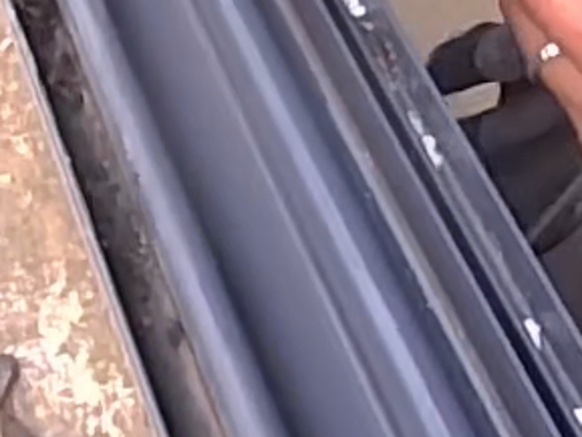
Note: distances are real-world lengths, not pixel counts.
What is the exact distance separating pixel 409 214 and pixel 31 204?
8.7 centimetres

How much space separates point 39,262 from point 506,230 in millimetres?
101

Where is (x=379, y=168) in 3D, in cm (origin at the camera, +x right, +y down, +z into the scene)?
(1.8, -1.1, 25.1)

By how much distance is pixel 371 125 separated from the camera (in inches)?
10.06

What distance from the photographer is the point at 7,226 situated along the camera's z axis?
0.267 metres

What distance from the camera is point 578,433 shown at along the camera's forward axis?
220 mm

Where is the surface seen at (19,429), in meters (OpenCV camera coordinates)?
(-0.055, 0.042, 0.239)

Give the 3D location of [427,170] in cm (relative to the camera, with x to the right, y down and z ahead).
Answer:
(2.8, -1.0, 24.9)

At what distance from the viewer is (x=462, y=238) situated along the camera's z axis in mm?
240

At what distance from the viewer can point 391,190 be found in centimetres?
24.8

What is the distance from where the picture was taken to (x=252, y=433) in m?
0.208

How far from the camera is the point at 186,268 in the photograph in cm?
22.1

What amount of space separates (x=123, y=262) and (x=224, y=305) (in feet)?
0.112

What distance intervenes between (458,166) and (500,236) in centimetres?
1.8

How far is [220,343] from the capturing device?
0.215m

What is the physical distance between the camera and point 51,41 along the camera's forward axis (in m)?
0.272
